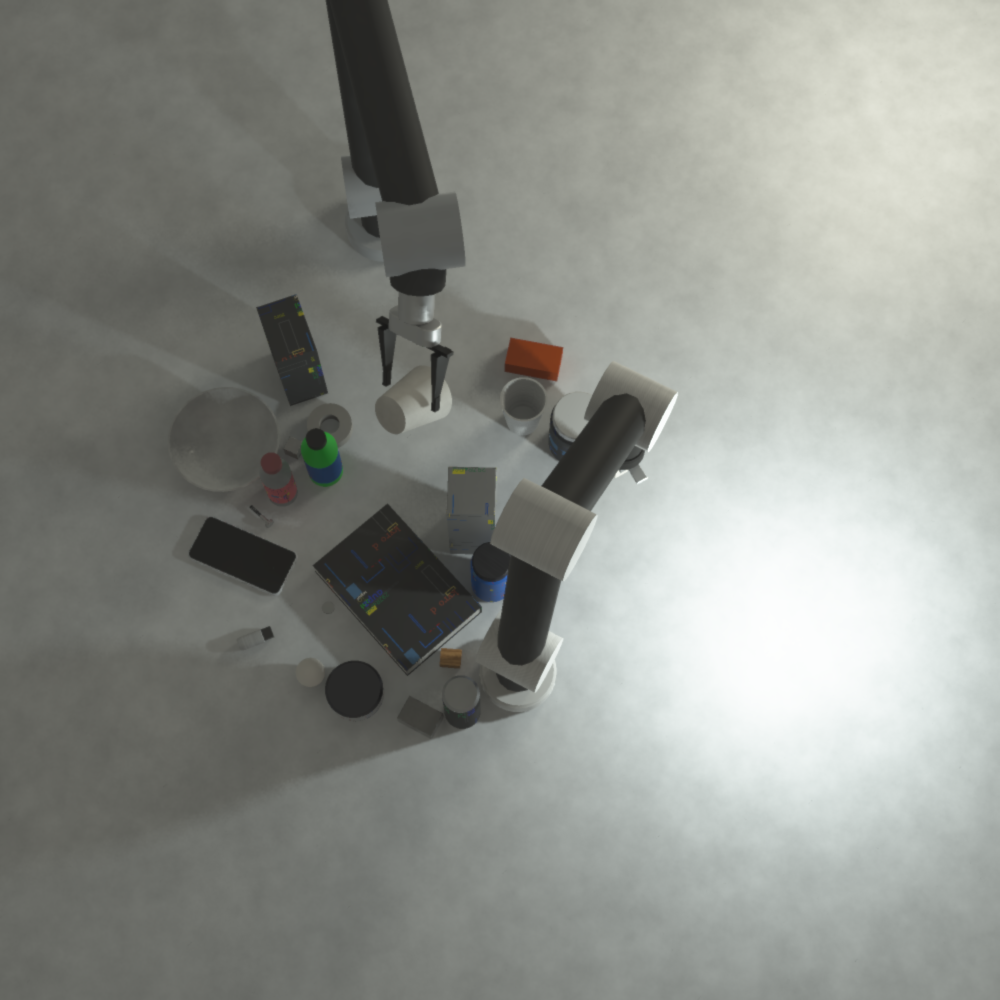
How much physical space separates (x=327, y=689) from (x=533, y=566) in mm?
596

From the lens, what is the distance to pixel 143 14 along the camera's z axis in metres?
2.703

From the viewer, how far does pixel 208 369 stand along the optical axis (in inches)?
98.21

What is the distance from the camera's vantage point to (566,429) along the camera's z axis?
2.341 m

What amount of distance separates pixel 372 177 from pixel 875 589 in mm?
979

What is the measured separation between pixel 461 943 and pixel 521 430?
30.11 inches

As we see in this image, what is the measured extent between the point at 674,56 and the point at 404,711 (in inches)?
47.59

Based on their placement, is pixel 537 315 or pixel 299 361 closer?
pixel 299 361

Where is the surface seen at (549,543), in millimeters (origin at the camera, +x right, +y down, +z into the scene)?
(55, 48, 1753)

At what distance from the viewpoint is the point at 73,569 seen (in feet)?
7.841

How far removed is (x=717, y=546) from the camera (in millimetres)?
2405

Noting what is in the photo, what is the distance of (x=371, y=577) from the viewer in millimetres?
2353

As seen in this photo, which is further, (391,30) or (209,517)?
(209,517)

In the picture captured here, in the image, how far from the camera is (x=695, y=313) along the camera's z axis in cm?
252.8

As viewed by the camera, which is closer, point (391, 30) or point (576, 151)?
point (391, 30)

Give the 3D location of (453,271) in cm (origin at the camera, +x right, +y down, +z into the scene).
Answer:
(-7.5, -36.9, 255.0)

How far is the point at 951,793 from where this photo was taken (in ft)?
7.504
